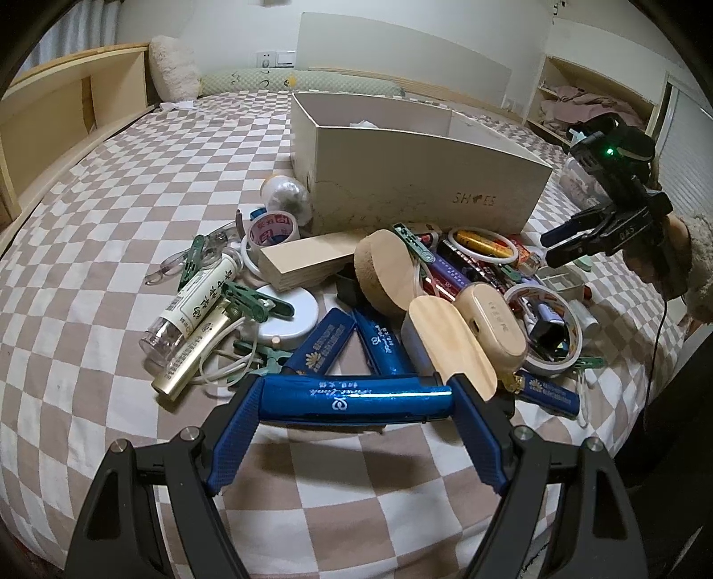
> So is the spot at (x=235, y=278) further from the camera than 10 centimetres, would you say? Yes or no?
Yes.
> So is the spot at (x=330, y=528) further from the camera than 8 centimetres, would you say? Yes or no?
Yes.
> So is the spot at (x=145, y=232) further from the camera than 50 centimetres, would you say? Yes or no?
No.
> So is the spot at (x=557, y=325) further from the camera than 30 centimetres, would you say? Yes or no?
No.
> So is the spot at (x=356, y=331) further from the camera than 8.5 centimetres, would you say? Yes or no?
Yes.
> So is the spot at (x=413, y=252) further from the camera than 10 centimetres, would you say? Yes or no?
Yes.
